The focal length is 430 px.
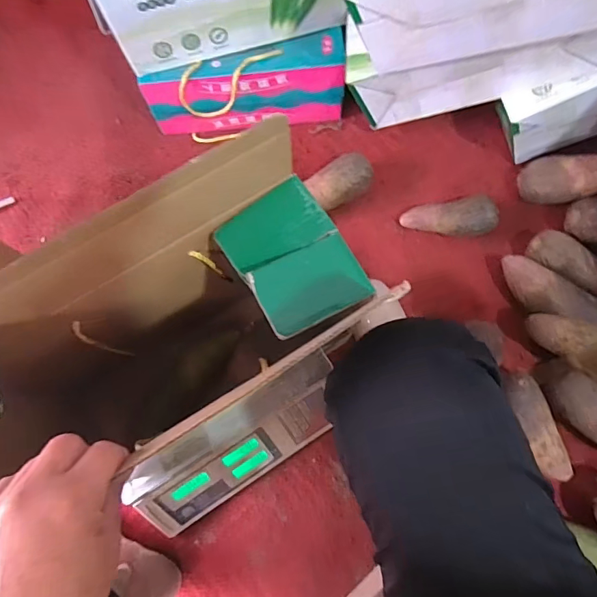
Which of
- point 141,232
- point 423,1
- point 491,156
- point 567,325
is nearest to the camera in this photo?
point 141,232

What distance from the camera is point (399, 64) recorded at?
0.620 metres

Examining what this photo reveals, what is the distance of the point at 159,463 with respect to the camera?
0.573 m

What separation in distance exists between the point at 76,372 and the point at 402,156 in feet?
2.101

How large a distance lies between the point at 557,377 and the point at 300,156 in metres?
0.564

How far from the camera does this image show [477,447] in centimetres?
29.3

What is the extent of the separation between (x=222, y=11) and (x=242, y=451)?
640 mm

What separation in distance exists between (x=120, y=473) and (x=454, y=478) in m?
0.216

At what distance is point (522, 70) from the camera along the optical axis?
0.634 metres

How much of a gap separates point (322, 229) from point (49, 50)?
872mm

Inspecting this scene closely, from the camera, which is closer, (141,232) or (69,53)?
(141,232)

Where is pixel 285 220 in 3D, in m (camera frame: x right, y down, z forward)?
(-0.012, -0.070, 0.388)

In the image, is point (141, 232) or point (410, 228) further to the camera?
point (410, 228)

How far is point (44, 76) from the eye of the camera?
884 mm

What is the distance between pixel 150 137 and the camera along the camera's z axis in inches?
32.22

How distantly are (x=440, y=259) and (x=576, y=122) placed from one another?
0.984 feet

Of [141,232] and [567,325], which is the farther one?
[567,325]

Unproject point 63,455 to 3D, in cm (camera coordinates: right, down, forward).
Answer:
(-13.0, 8.6, 23.9)

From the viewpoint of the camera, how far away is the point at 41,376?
20.46 inches

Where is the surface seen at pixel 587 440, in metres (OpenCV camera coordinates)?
(0.435, 0.214, 0.654)

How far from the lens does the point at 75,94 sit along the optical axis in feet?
2.858

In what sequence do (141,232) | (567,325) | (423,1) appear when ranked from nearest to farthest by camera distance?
(141,232) → (423,1) → (567,325)

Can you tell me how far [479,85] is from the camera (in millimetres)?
674
